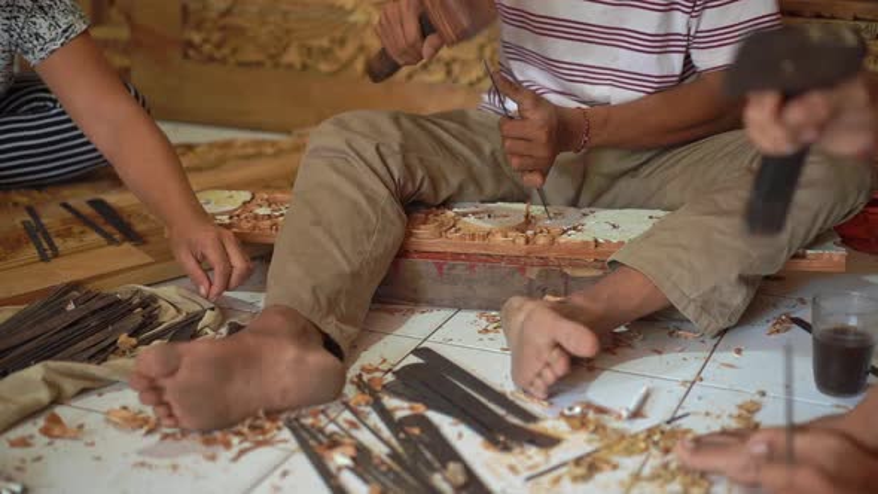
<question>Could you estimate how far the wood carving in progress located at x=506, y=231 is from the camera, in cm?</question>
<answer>163</answer>
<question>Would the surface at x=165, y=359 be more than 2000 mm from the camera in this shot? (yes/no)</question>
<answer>no</answer>
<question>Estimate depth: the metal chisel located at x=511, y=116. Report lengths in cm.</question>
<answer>170</answer>
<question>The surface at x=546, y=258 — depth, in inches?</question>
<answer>63</answer>
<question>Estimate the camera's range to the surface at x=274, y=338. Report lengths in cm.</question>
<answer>140</answer>
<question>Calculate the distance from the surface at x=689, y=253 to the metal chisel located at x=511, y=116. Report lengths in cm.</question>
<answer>33</answer>
